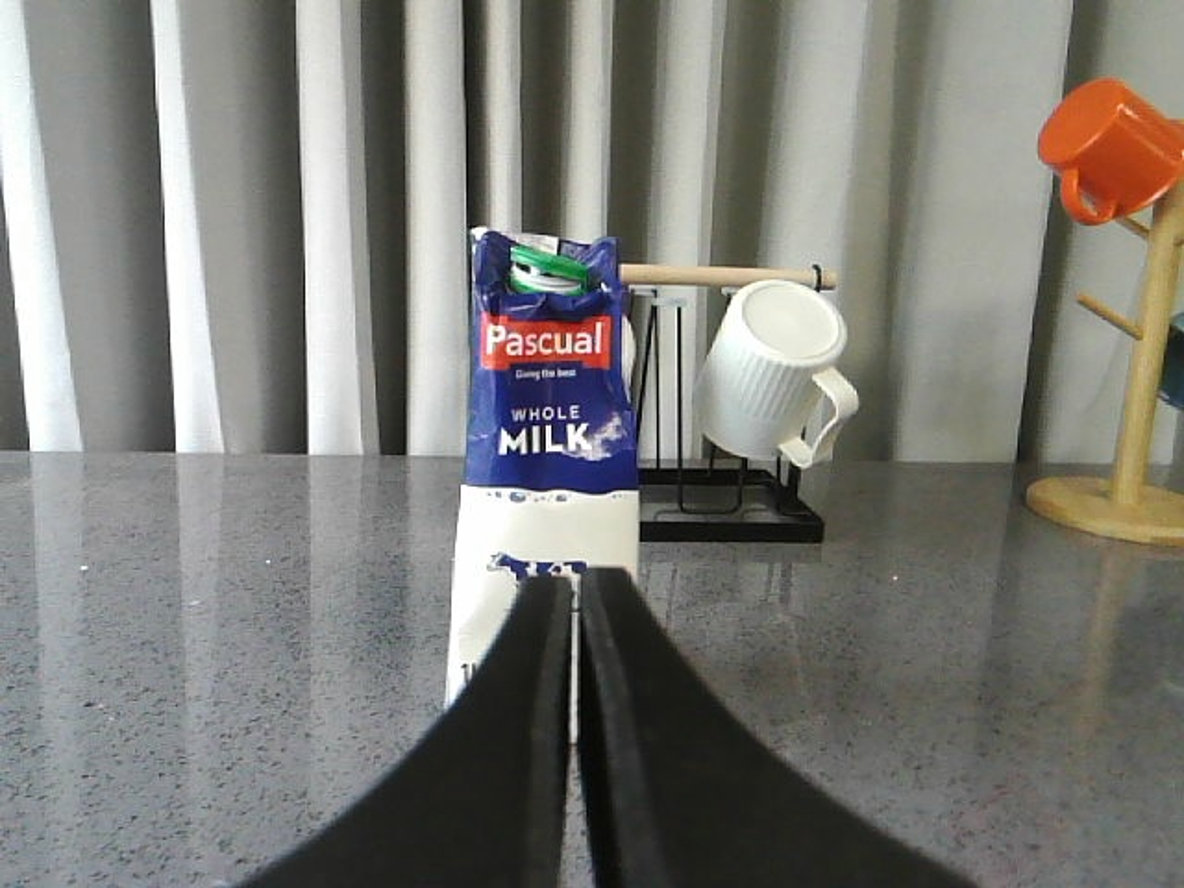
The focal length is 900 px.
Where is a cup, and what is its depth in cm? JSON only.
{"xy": [766, 374], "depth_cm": 55.4}
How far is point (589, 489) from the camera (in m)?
0.339
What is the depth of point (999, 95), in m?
0.742
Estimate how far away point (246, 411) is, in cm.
76.7
